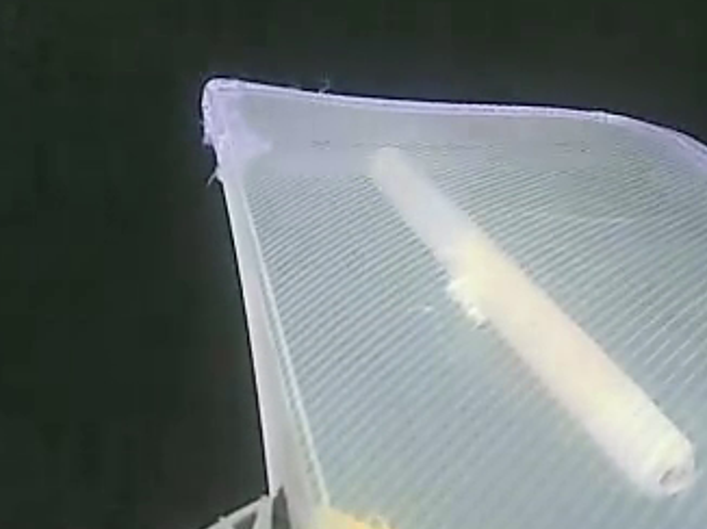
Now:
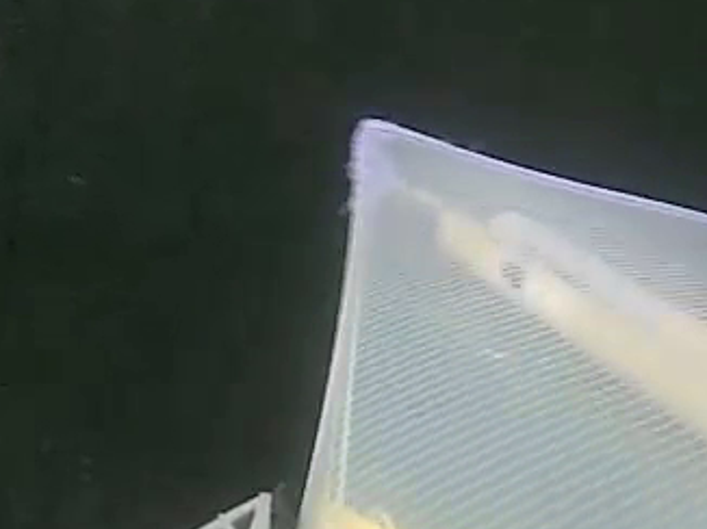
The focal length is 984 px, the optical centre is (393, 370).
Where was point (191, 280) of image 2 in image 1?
[52, 242]
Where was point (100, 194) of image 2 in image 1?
out of view
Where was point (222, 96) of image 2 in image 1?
[58, 50]
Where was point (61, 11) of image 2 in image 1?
out of view
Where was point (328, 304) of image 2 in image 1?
[195, 249]
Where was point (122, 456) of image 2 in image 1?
[4, 427]
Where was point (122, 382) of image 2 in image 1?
out of view
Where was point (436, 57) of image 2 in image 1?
out of view
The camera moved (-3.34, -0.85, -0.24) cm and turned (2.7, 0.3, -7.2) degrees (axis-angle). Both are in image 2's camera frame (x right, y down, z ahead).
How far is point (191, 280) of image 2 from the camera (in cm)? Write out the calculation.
In image 1: (52, 242)
Lens distortion: small
Corrected for the turn = (52, 242) rotated by (-2.7, -0.3, 7.2) degrees = (64, 247)
Shift in x = 64 - 191 = -127 px
Pixels from centre = 64 - 393 = -329 px
Depth = (focal length × move right - pixels from centre × move ahead) / shift = (984 × (-3.34) - (-329) × (-0.24)) / (-127) = (-3286.56 - 78.96) / (-127) = -3365.52 / (-127) = 26.5 cm
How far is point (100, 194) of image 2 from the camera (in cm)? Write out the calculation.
In image 1: out of view, so can't triangulate
Estimated depth ≈ 26.7 cm
